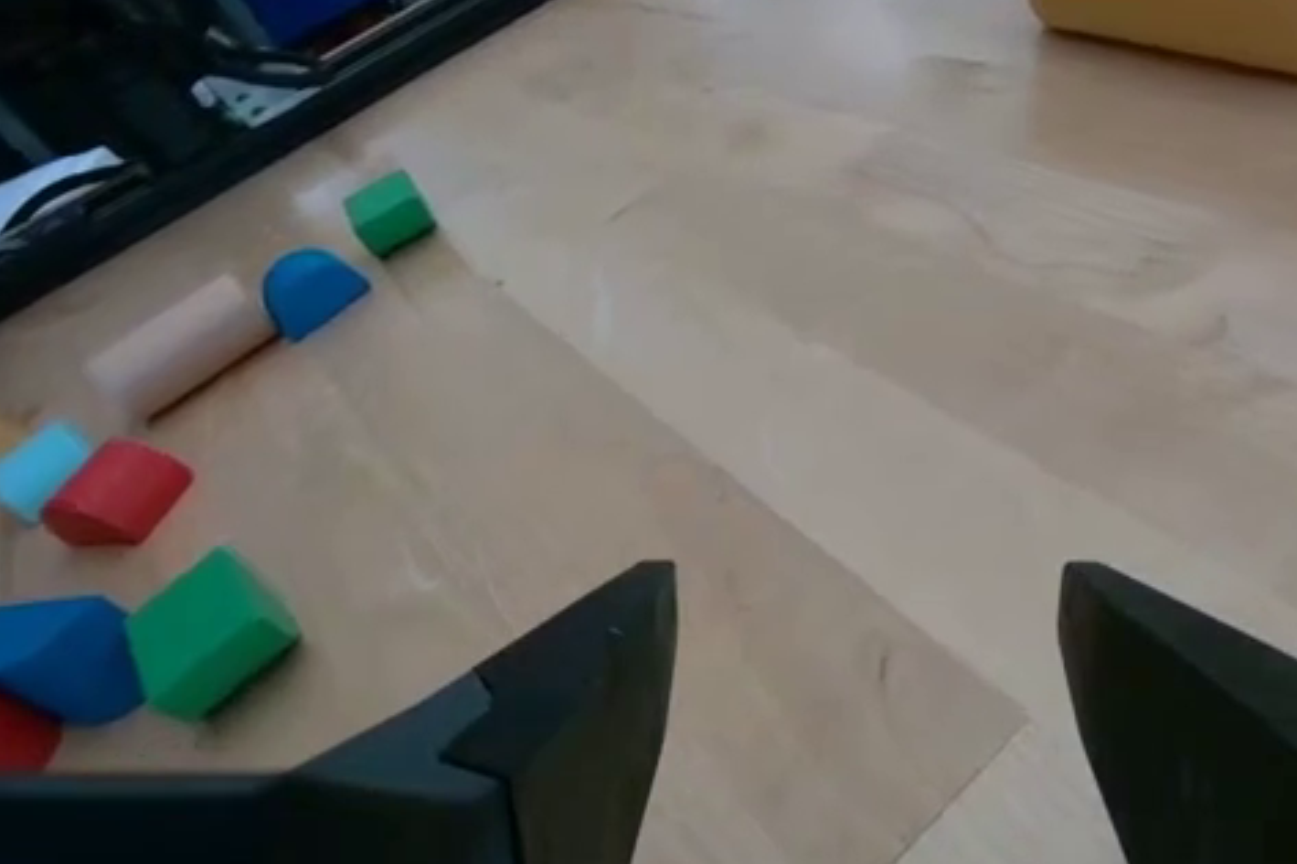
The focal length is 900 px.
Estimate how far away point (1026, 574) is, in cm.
17.8
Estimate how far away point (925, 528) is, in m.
0.194
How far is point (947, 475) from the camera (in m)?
0.202
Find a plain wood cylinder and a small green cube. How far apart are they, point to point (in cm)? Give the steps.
Plain wood cylinder: at (196, 338), depth ≈ 34.1 cm
Small green cube: at (385, 207), depth ≈ 37.1 cm
Offset in the image plane ≈ 8.3 cm
Depth offset = 37.1 - 34.1 = 3.0 cm
Total distance = √(offset in the image plane² + depth offset²) = √(8.3² + 3.0²) = 8.8 cm
